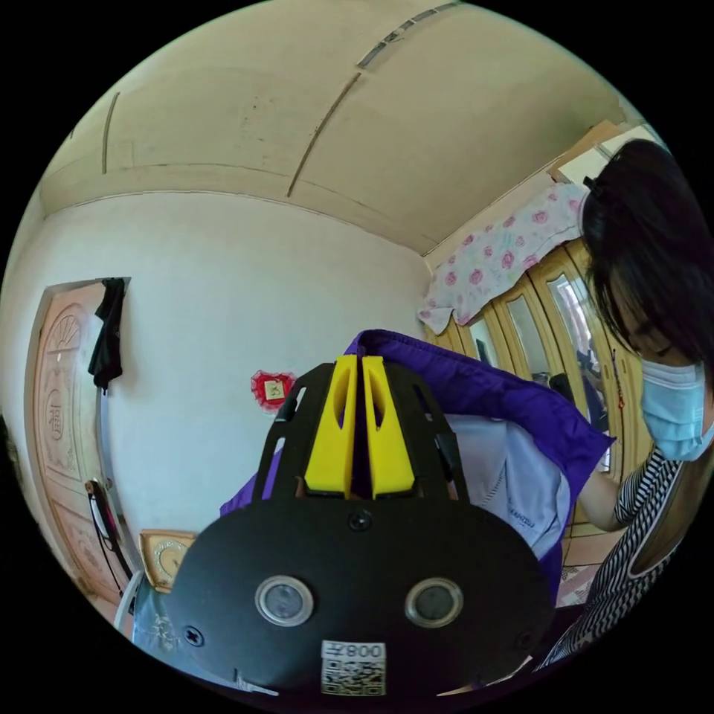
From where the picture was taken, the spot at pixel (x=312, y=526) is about 4.5 centimeters away.
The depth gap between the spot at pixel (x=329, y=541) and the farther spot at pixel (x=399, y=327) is 195.3 centimeters.
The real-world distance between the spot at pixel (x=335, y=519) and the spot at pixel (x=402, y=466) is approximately 3.0 centimeters.
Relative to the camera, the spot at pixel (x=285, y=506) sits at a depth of 4.9 centimeters.
